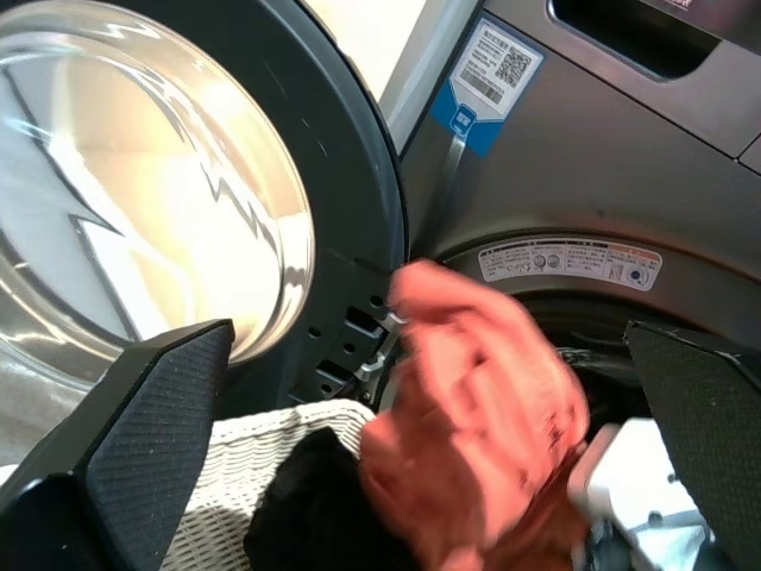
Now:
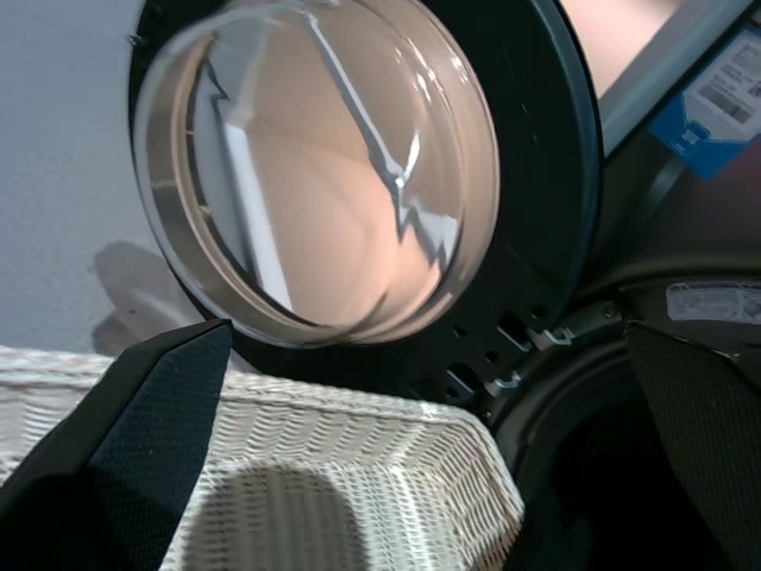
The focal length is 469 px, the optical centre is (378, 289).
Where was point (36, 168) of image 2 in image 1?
out of view
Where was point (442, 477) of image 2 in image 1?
hidden
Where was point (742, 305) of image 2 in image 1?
[532, 260]
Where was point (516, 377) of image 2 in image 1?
[381, 357]
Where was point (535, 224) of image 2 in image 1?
[349, 225]
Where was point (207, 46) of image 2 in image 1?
out of view
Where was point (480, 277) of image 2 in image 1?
[317, 282]
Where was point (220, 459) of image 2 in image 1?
hidden
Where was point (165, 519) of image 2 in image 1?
on the gripper
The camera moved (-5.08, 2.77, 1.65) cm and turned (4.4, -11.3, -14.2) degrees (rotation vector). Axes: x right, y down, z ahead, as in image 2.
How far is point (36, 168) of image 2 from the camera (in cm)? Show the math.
In image 1: out of view, so can't triangulate
Depth by eye ≈ 75.3 cm
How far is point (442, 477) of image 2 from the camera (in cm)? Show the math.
In image 1: hidden, so can't triangulate
Depth by eye ≈ 40.0 cm
